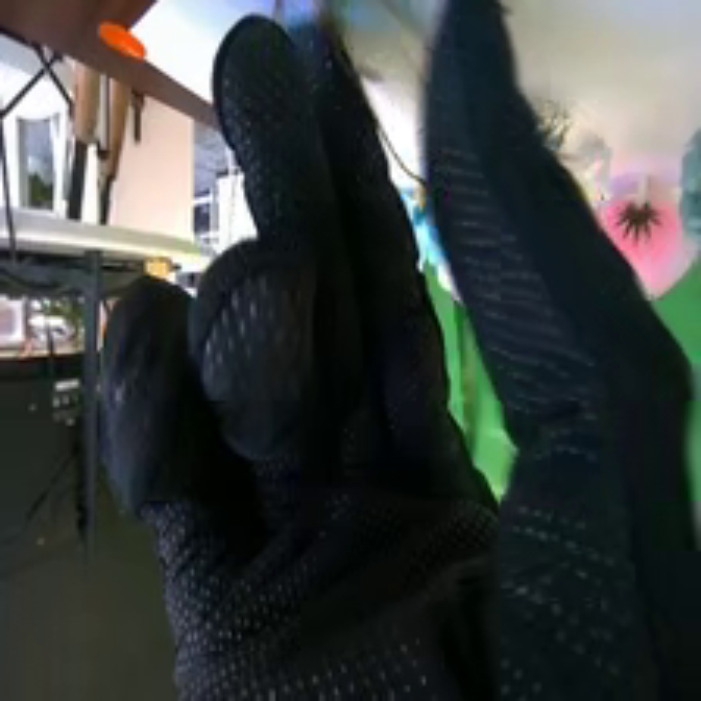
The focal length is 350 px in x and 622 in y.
depth to pixel (89, 139) (mm): 555
lens-to-pink flower at (643, 223) distance (mm): 196
straight-line distance pixel (57, 521) to the pink flower at (643, 223) (mm): 664
sensor-to-pixel (54, 333) distance (mm): 483
lens-to-pixel (57, 521) distance (mm): 485
